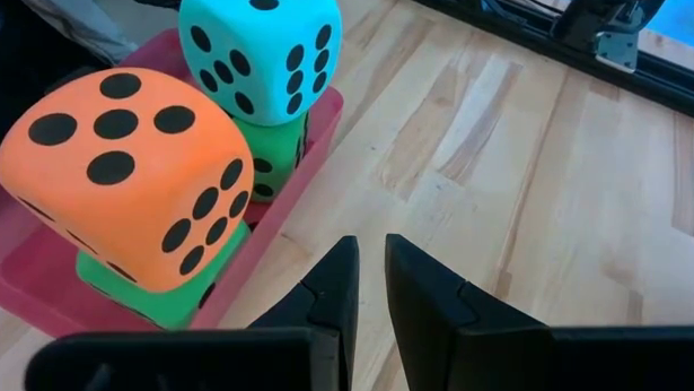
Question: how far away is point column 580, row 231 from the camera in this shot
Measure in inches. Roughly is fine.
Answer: About 14 inches.

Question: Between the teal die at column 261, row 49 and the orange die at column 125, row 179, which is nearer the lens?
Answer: The orange die.

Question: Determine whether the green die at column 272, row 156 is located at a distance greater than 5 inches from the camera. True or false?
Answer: True.

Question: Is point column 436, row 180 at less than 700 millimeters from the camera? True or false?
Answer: True.

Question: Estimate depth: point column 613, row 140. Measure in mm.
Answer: About 429 millimeters.

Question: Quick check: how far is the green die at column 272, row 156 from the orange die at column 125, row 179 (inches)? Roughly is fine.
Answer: About 5 inches.

